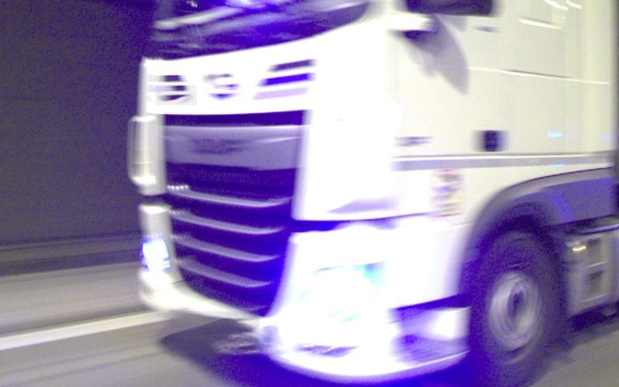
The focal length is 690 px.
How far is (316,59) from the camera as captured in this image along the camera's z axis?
4.10m

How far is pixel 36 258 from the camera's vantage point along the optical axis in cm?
820

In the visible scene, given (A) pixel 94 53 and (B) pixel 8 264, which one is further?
(A) pixel 94 53

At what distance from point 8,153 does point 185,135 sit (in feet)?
14.7

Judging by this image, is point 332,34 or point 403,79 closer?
point 403,79

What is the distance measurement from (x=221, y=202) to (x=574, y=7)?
9.14 ft

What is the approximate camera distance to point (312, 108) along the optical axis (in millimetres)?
4116

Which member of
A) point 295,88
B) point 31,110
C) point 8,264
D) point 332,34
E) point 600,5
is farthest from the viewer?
point 31,110

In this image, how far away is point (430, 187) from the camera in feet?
12.0

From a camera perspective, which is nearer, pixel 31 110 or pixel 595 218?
pixel 595 218

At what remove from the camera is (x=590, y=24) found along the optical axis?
477 centimetres

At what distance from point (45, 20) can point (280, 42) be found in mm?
5842

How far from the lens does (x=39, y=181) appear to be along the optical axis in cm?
905

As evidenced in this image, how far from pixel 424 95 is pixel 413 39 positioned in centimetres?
31

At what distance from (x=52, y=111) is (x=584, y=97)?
22.8 feet

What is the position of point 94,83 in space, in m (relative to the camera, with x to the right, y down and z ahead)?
(-3.01, -1.48, 9.50)

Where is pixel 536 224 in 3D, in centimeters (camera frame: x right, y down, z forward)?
(155, 20, 472)

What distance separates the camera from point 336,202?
12.9 feet

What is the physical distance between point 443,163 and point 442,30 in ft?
2.29

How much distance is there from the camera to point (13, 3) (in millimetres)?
8736

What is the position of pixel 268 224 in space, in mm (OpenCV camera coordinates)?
(-272, 195, 4555)

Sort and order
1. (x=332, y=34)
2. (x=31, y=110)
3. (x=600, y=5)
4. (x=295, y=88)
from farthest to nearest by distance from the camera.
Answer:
(x=31, y=110), (x=600, y=5), (x=295, y=88), (x=332, y=34)

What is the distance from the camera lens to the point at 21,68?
29.1ft
